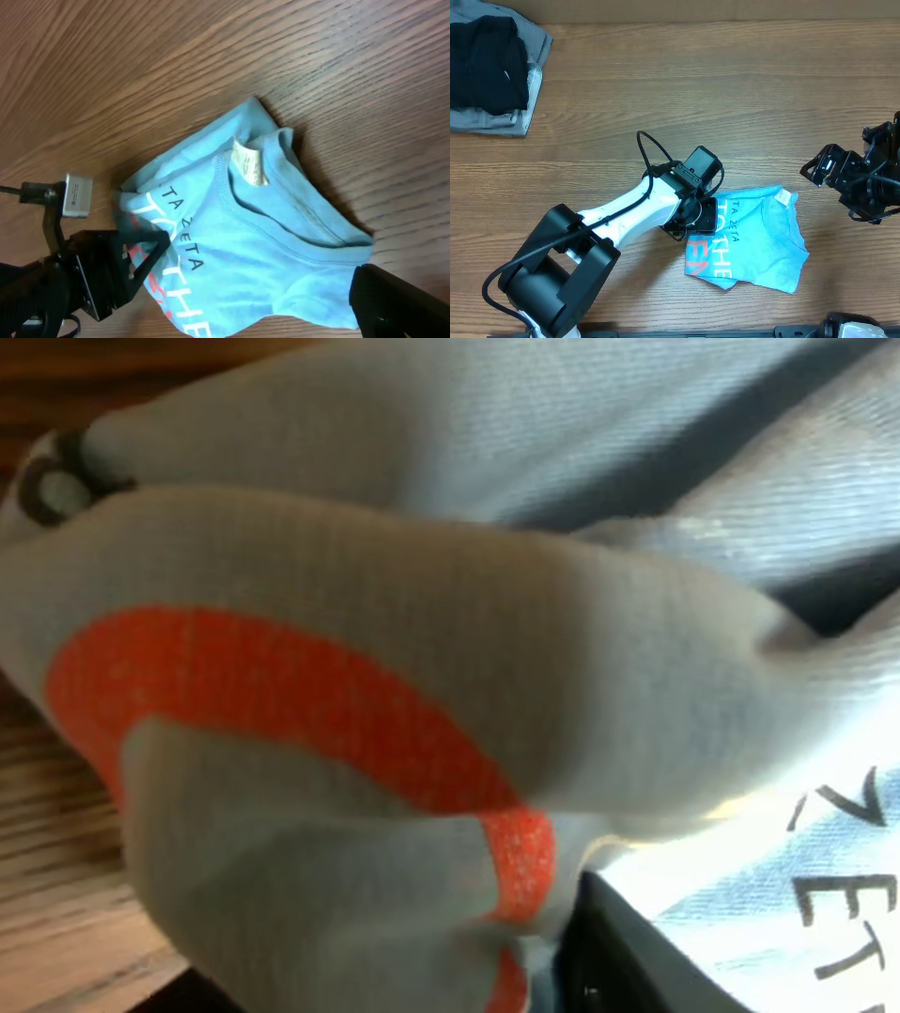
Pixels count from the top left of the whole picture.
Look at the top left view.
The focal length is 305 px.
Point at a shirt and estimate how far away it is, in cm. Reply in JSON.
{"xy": [268, 225], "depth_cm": 25.9}
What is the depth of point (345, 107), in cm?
23.7
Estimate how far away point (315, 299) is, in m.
0.273
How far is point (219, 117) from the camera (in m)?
0.281
